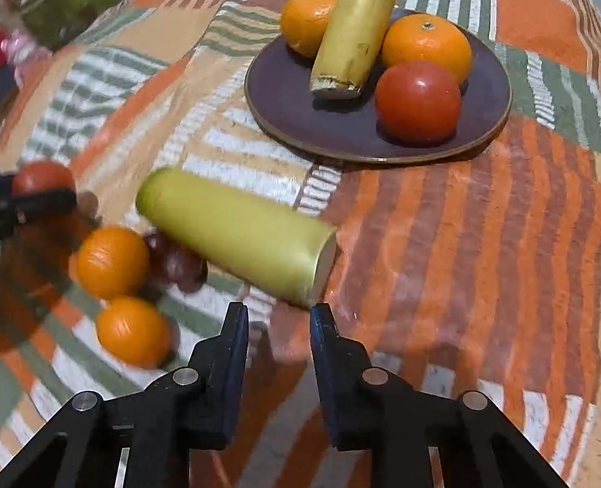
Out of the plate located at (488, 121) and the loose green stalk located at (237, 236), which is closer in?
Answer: Out of the plate located at (488, 121) and the loose green stalk located at (237, 236), closest to the camera is the loose green stalk.
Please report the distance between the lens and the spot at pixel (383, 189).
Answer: In this image, the depth of the spot at pixel (383, 189) is roughly 16.4 centimeters.
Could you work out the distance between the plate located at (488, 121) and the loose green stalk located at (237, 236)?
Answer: From the plate located at (488, 121) to the loose green stalk located at (237, 236) it is 15.9 centimeters.
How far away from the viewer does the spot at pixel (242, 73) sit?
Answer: The spot at pixel (242, 73) lies at roughly 23.9 centimeters from the camera.
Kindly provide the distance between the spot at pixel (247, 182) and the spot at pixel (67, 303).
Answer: The distance from the spot at pixel (247, 182) to the spot at pixel (67, 303) is 12.7 centimeters.
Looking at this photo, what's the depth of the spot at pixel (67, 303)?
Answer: The spot at pixel (67, 303) is at a depth of 15.4 centimeters.
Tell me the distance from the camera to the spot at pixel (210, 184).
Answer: The range from the camera to the spot at pixel (210, 184) is 15.3 centimeters.
